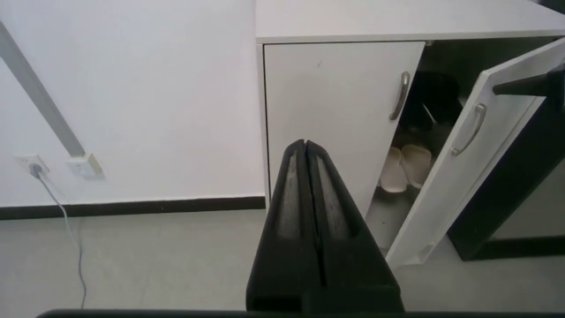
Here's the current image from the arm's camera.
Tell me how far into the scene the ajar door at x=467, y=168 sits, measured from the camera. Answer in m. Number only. 0.615
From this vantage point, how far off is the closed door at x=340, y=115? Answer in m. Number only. 0.531
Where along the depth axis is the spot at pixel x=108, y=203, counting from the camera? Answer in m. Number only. 1.103
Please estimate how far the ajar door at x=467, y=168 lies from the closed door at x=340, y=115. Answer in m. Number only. 0.319
